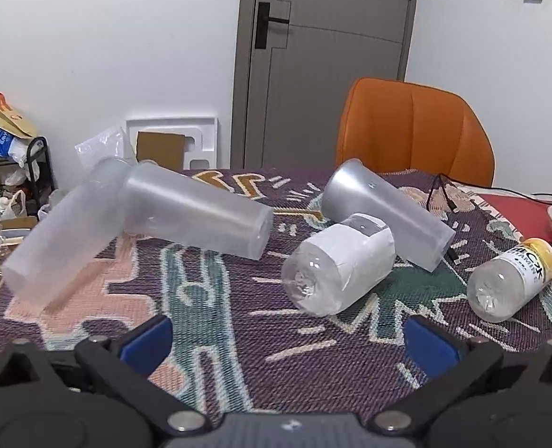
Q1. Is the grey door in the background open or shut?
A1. Shut

Q2. For this image, determine the depth of the spot at column 529, row 127. Answer in a sentence.
A2. That's 0.867 meters.

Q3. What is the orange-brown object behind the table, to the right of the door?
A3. It is the backrest of a chair.

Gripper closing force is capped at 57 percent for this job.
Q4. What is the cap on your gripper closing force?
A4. 57 percent

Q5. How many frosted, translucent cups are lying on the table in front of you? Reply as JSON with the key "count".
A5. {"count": 3}

Q6. Tell me the distance from the viewpoint to the frosted plastic cups near column 195, row 214. Tell me briefly.
A6. Close to 0.332 meters.

